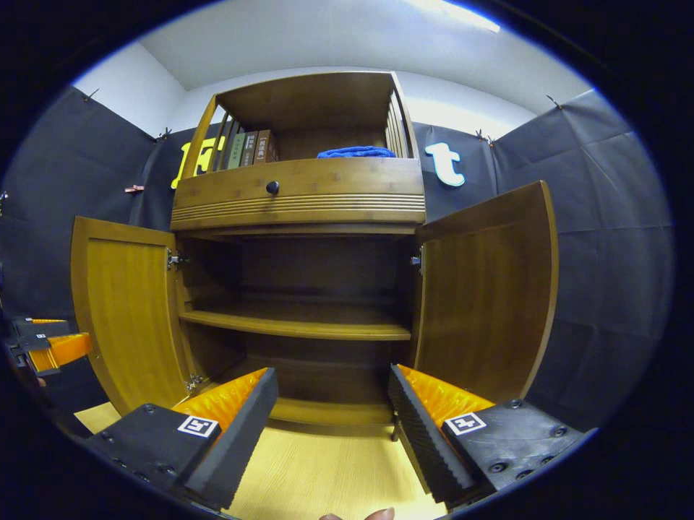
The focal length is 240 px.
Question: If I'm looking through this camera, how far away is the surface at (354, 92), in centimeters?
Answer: 56.3

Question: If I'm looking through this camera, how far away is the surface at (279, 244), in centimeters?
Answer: 76.2

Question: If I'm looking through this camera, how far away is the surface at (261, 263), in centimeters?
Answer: 75.8

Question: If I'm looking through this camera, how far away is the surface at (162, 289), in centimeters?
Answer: 37.8

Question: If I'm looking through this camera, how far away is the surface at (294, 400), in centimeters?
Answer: 52.1

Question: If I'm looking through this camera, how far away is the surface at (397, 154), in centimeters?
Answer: 59.9

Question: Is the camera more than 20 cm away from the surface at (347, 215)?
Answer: yes

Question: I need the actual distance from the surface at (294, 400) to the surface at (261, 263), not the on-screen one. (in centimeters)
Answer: 51.7

